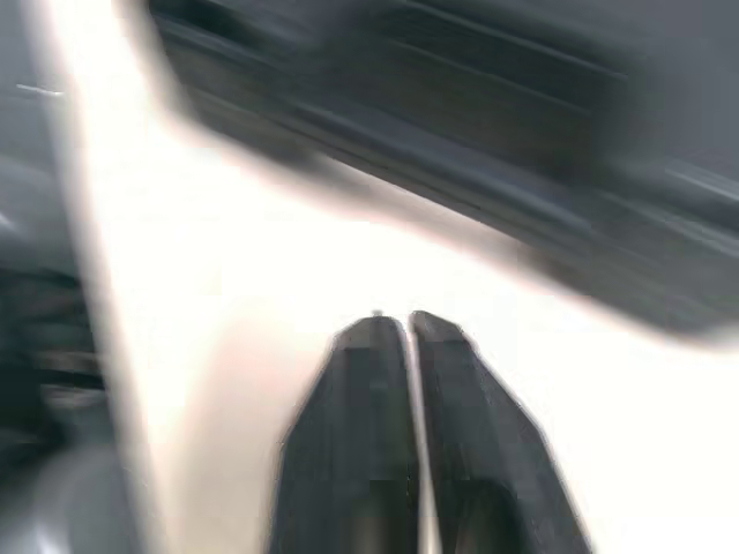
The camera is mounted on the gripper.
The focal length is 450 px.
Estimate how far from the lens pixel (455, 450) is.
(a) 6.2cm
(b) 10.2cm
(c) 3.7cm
(a) 6.2cm
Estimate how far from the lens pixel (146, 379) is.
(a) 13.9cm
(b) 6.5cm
(a) 13.9cm
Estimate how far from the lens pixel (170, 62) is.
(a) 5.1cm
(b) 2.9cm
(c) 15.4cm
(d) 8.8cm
(c) 15.4cm
